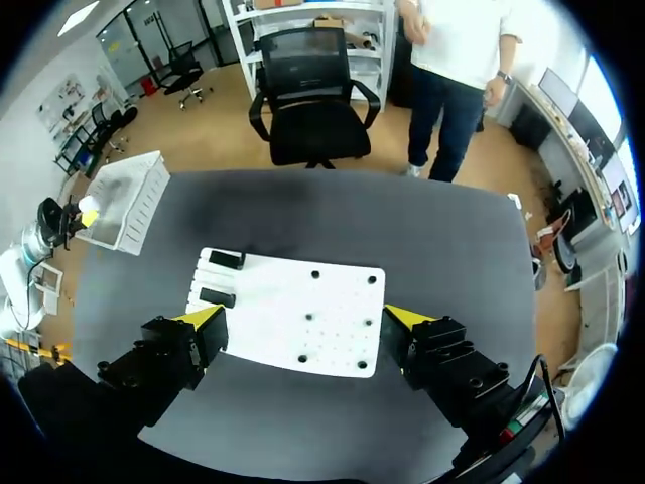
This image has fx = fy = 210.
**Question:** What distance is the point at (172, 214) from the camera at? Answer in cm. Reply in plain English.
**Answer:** About 38.5 cm.

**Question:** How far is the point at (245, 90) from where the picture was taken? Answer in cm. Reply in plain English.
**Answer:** That's 202.8 cm.

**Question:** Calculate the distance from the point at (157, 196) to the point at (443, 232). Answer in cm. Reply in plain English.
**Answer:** Roughly 59.8 cm in a straight line.

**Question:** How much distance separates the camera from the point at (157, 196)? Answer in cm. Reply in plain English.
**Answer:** Roughly 39.7 cm from the viewpoint.

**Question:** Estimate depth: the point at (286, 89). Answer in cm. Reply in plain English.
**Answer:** Somewhere near 98.5 cm.

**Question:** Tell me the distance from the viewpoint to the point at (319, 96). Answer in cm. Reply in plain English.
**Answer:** Roughly 104.4 cm from the viewpoint.

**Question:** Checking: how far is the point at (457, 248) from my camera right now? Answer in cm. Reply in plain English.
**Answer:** The camera is 30.6 cm from the point at (457, 248).

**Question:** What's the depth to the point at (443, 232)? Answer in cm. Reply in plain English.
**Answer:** It's 32.0 cm away.

